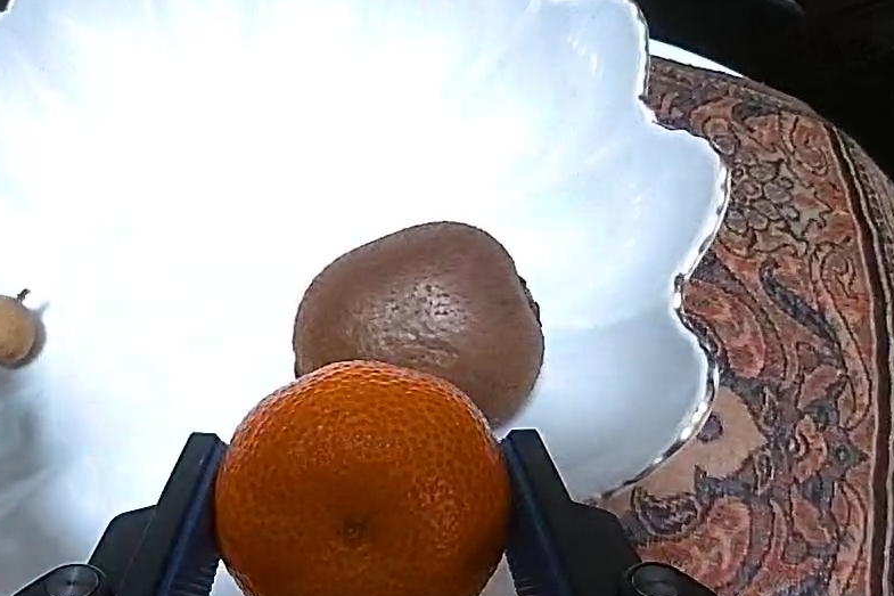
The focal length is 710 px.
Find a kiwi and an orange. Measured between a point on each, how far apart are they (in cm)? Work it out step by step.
Kiwi: pixel (436, 299), depth ≈ 16.5 cm
Orange: pixel (360, 500), depth ≈ 9.3 cm
Offset across the image ≈ 3.0 cm
Depth offset = 16.5 − 9.3 = 7.2 cm
Distance = √(offset across the image² + depth offset²) = √(3.0² + 7.2²) = 7.8 cm
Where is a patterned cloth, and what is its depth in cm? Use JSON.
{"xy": [847, 464], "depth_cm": 17.8}
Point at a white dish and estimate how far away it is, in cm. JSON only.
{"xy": [182, 119], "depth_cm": 26.3}
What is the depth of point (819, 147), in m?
0.25
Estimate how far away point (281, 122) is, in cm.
25.8
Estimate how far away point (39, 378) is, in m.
0.21
